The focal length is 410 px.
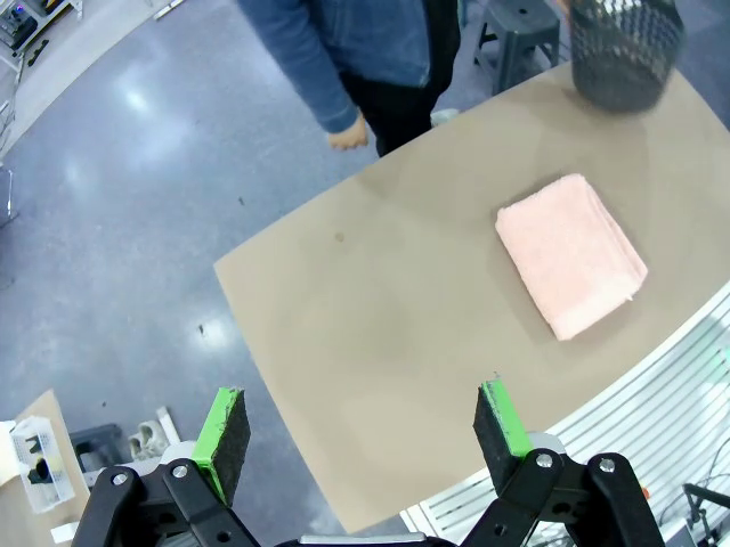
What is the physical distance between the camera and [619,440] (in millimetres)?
726

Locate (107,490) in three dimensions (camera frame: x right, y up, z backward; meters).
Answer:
(-0.066, -0.054, -0.082)

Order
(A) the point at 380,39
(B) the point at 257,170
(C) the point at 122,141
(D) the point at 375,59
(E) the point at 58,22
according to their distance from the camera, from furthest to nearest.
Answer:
(E) the point at 58,22 > (C) the point at 122,141 > (B) the point at 257,170 > (D) the point at 375,59 > (A) the point at 380,39

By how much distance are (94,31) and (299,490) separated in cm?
372.4

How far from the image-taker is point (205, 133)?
6.649 feet

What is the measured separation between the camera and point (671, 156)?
0.69 meters

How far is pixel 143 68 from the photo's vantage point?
231.8 centimetres

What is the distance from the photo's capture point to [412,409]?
0.69 meters

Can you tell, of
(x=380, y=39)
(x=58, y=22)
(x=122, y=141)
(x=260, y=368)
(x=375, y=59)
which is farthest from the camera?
(x=58, y=22)

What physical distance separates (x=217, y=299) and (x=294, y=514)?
3.325 feet

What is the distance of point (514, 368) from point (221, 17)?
278.5cm

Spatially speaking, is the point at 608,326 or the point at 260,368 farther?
the point at 260,368

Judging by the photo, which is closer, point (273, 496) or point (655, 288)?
point (655, 288)

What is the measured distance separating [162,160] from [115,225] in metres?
0.45

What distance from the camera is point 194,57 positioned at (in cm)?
222.4

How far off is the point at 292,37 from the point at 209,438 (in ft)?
2.06

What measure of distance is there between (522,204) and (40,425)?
1459mm

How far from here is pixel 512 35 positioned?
1.36 m

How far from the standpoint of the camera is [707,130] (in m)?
0.68

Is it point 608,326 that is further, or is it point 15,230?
point 15,230

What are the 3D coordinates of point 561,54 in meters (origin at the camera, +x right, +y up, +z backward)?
(1.023, 1.170, -1.747)

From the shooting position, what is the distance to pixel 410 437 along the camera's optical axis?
68.1cm

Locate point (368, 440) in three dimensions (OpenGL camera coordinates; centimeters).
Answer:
(0.9, -28.2, -69.3)
